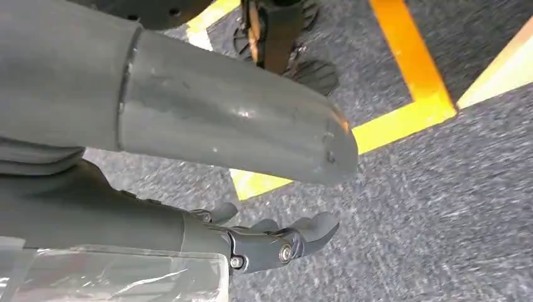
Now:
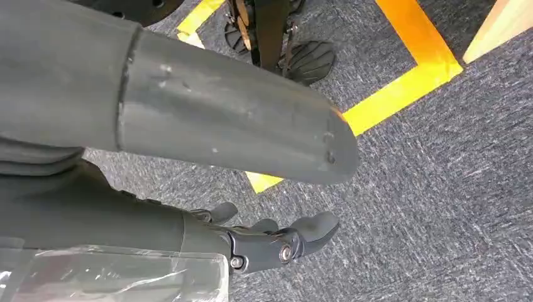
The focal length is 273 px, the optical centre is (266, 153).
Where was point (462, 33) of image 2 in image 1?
[460, 79]
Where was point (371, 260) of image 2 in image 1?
[341, 283]
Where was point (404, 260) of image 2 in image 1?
[373, 288]
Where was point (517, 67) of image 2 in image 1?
[506, 120]
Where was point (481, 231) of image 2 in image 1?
[449, 271]
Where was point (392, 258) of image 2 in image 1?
[362, 284]
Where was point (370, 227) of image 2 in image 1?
[345, 251]
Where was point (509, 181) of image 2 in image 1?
[482, 228]
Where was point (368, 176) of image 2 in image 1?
[350, 201]
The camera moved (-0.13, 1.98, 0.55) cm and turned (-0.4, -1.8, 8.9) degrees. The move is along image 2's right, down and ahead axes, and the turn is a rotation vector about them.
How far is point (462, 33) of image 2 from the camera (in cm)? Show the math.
Match in image 1: (460, 79)
Lens distortion: small
Without the rotation = (460, 79) rotated by (0.4, 1.8, -8.9) degrees = (459, 45)
Disparity in y = 45 − 33 = 12 px
Pixels from centre = 45 − 153 = -108 px
Depth = (focal length × move down − pixels from centre × move ahead) ÷ disparity = (273 × 1.98 − (-108) × 0.55) ÷ 12 = (540.54 − (-59.4)) ÷ 12 = 599.94 ÷ 12 = 50.0 cm
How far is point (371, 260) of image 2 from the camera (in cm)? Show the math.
Match in image 1: (341, 283)
Lens distortion: small
Without the rotation = (341, 283) rotated by (0.4, 1.8, -8.9) degrees = (369, 268)
Disparity in y = 268 − 260 = 8 px, too small to triangulate
Depth by eye ≈ 56.2 cm
